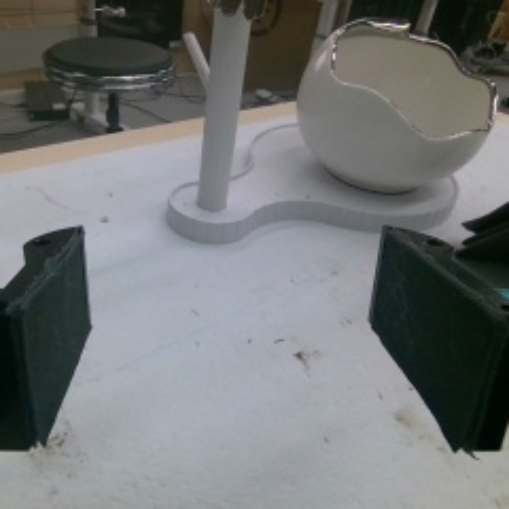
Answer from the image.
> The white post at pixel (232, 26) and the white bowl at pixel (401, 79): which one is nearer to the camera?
Of the white post at pixel (232, 26) and the white bowl at pixel (401, 79), the camera is closer to the white post.
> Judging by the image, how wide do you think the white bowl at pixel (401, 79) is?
The breadth of the white bowl at pixel (401, 79) is about 4.8 in.
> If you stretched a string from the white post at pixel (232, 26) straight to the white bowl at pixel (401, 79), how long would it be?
The estimated distance from the white bowl at pixel (401, 79) to the white post at pixel (232, 26) is 7.5 in.
